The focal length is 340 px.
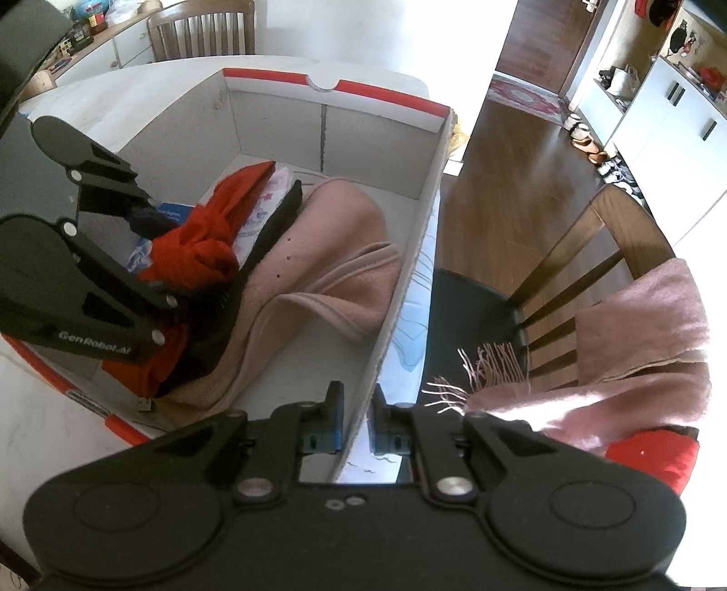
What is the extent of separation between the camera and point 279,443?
0.07 m

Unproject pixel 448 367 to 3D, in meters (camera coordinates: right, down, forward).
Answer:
(0.159, 0.097, 0.574)

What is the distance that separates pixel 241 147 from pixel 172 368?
0.24 m

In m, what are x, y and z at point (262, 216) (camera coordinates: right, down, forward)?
(-0.067, -0.067, 0.226)

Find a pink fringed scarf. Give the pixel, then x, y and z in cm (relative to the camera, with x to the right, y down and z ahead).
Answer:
(636,346), at (34.4, 4.2, 31.1)

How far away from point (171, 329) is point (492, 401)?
1.630 ft

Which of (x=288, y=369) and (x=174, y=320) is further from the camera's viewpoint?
(x=288, y=369)

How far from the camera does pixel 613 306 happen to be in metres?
0.36

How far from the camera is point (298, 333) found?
0.23 meters

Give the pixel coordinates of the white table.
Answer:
(41,423)

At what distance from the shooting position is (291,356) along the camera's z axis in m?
0.23

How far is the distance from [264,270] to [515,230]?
1383 millimetres

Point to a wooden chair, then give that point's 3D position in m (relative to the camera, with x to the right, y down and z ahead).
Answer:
[591,255], at (1.119, -0.273, 1.328)

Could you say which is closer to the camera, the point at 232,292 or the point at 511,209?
the point at 232,292

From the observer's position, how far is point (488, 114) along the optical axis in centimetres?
177.0

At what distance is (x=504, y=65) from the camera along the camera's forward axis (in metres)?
2.03

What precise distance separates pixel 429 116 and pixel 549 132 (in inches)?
90.26

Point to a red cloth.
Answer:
(654, 455)

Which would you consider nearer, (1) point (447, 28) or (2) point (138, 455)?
(2) point (138, 455)

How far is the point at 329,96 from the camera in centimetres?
23.2

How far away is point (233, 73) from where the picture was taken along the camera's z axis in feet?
0.74
